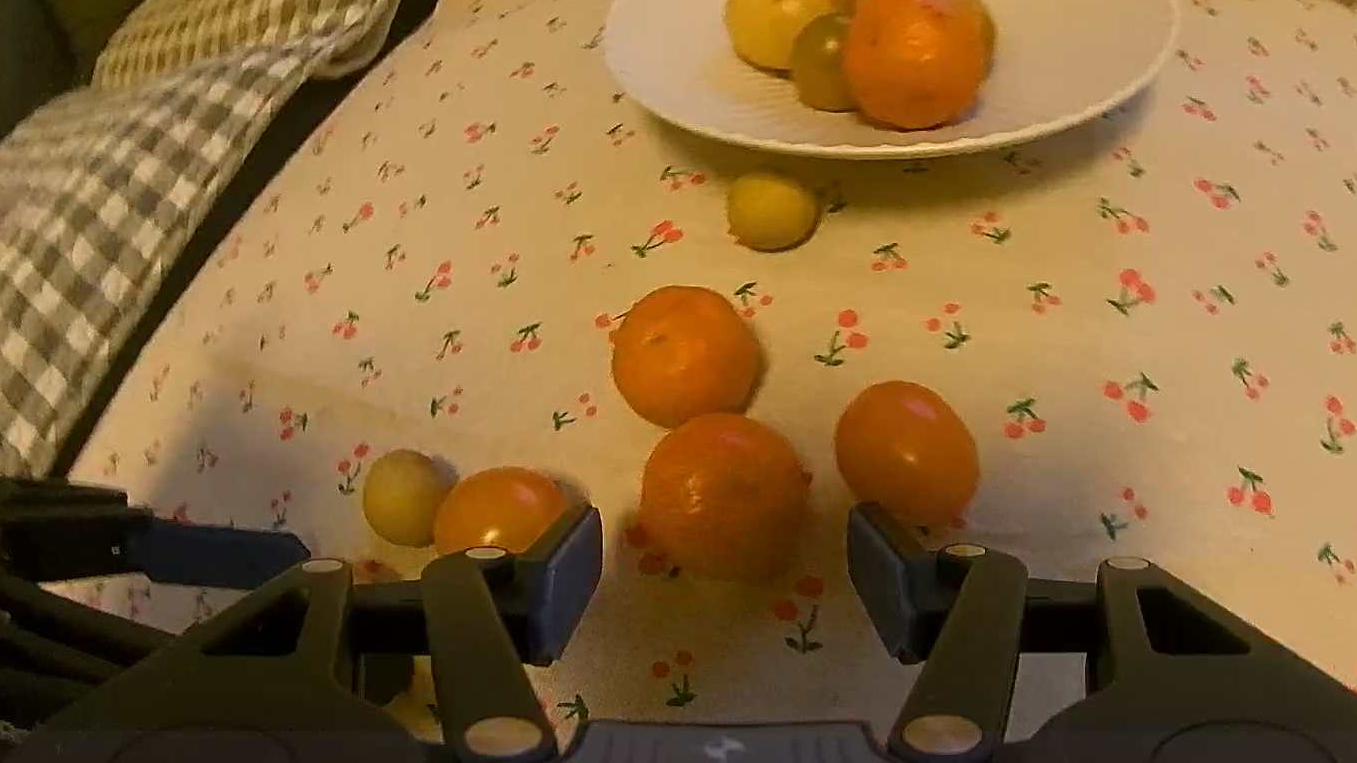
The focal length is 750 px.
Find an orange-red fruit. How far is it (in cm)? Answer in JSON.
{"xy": [908, 450], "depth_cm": 15.8}
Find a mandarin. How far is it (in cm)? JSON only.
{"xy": [723, 495], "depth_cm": 15.8}
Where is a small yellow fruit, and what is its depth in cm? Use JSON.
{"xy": [773, 210], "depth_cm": 22.1}
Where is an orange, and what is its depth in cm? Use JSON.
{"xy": [913, 53], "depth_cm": 18.6}
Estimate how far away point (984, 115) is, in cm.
20.6
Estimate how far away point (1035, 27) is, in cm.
24.6
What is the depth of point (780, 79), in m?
0.26
